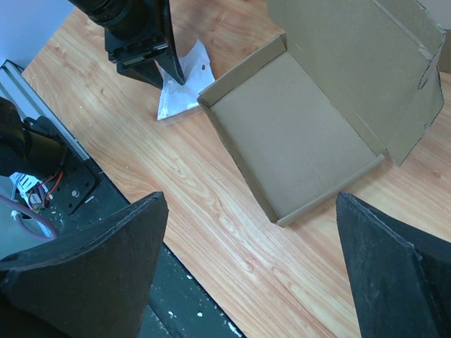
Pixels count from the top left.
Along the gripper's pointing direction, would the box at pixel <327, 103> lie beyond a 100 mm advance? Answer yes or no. yes
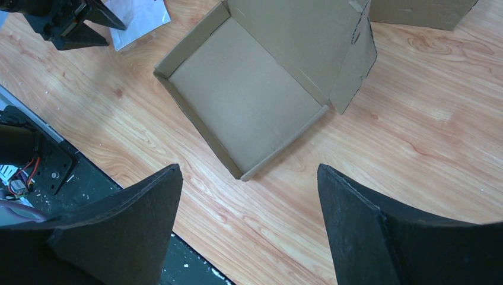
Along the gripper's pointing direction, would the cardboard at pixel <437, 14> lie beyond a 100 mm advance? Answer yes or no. yes
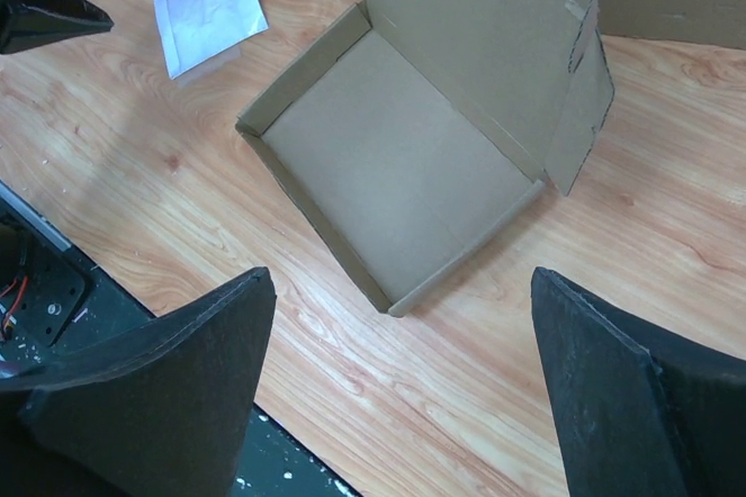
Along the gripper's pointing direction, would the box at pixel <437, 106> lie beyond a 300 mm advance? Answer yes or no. no
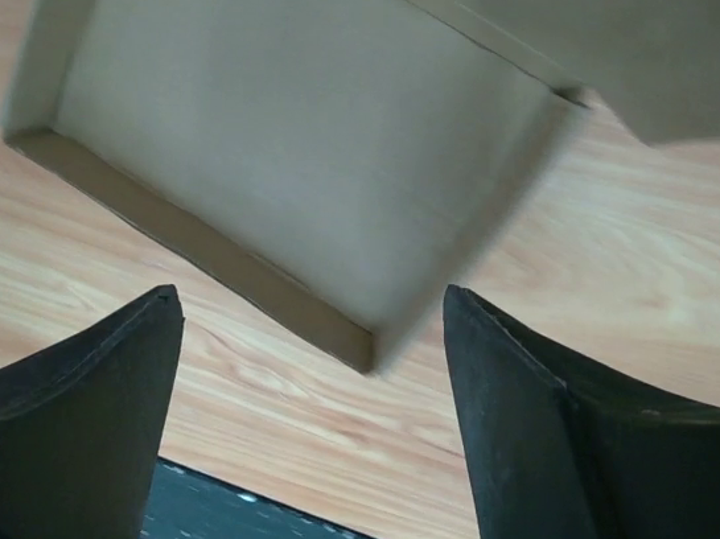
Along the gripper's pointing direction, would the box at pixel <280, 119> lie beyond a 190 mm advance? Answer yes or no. no
